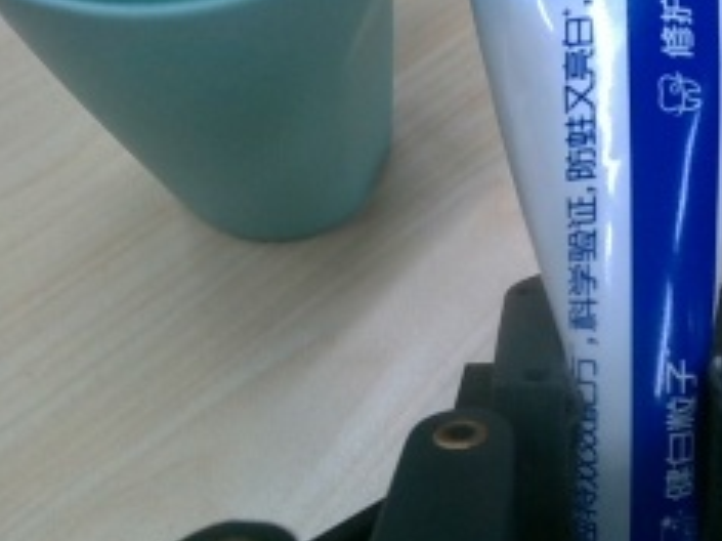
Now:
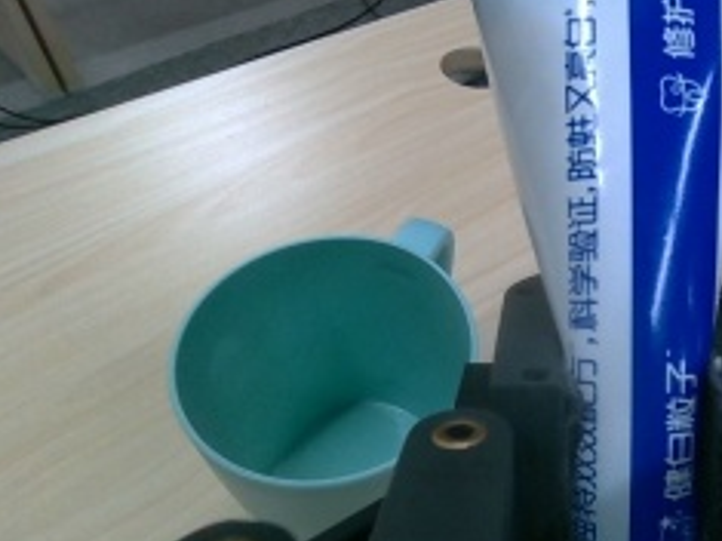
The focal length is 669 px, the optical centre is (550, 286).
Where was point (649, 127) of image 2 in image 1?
moved
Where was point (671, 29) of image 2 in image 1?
moved
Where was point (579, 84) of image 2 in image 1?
moved
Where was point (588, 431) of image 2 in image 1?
moved
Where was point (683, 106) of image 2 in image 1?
moved
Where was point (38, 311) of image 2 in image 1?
out of view
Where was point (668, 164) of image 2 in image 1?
moved
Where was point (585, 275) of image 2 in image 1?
moved
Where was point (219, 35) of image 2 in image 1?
out of view
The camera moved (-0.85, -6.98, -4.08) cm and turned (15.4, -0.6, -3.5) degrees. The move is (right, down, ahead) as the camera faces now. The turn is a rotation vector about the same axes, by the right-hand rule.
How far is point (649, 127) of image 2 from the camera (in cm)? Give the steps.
Same point in image 1: it moved, so can't triangulate
Estimated depth ≈ 7.8 cm
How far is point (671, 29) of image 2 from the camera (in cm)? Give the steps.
Same point in image 1: it moved, so can't triangulate
Estimated depth ≈ 7.6 cm
